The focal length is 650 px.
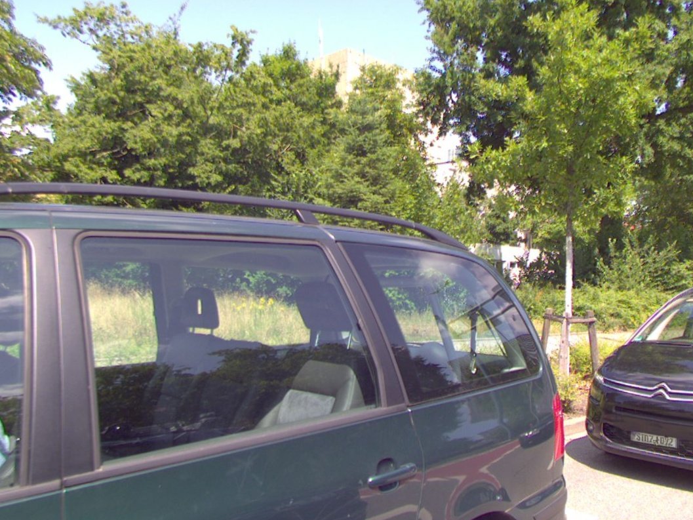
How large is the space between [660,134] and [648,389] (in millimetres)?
20804

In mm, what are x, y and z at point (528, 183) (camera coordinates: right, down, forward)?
(2542, -1027, 9158)

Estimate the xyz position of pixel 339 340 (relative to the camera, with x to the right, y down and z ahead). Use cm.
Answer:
(-4, 44, 372)

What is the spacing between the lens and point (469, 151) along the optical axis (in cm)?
870

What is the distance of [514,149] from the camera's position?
349 inches

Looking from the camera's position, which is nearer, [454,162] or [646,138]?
[454,162]

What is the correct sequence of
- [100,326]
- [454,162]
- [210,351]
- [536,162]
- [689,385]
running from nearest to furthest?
[100,326] → [210,351] → [689,385] → [536,162] → [454,162]

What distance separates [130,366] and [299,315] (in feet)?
4.27

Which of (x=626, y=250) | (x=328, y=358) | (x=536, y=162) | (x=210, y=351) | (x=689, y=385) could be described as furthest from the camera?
(x=626, y=250)

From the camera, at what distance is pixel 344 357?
3.78 m

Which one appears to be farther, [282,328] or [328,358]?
[328,358]

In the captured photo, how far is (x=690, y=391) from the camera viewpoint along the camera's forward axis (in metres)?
4.99

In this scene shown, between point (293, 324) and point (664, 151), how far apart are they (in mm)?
25810

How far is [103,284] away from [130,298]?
165 millimetres

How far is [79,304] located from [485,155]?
25.0 ft

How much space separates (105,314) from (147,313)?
13 centimetres

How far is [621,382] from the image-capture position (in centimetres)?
543

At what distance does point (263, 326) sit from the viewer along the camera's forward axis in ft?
7.41

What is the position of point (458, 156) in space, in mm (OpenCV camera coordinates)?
(1573, -1395, 9219)

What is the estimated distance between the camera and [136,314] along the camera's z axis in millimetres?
1607

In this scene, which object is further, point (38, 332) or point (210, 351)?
point (210, 351)

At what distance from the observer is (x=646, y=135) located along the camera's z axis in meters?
23.9

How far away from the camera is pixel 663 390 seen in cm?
508
